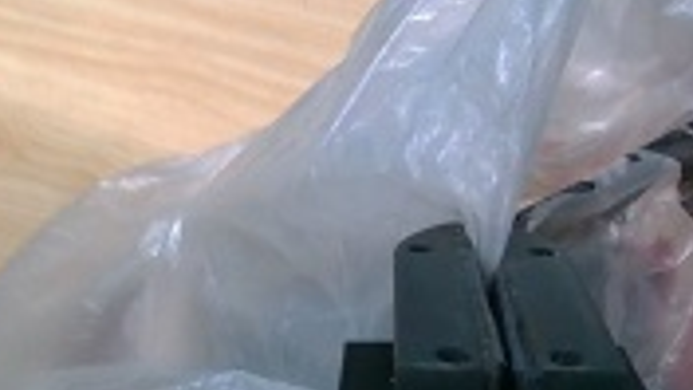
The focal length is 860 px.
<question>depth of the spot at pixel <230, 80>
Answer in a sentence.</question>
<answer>The estimated depth of the spot at pixel <230, 80> from the camera is 33.8 centimeters.</answer>
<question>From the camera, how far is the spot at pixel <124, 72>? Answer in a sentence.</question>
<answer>The camera's distance to the spot at pixel <124, 72> comes out to 34.8 centimeters.</answer>
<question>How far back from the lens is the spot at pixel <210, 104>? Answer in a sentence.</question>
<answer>By my estimate, the spot at pixel <210, 104> is 33.0 centimeters from the camera.</answer>
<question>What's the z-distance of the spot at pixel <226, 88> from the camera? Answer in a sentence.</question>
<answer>From the viewpoint of this photo, the spot at pixel <226, 88> is 33.5 centimeters away.</answer>
